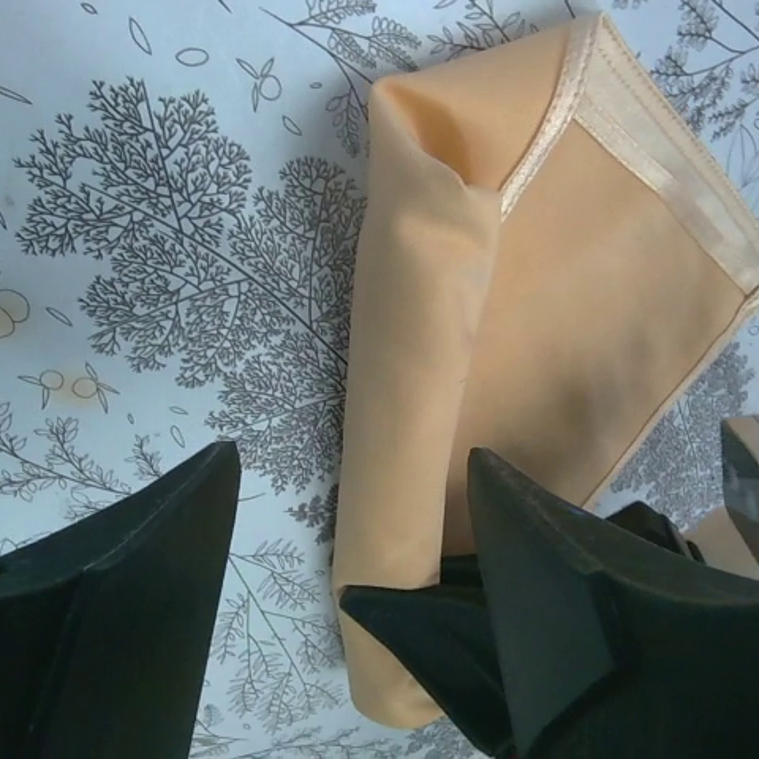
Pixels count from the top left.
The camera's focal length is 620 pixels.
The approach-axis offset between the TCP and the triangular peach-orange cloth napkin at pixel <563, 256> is 3.7 inches.
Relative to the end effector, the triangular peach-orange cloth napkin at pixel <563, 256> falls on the right.
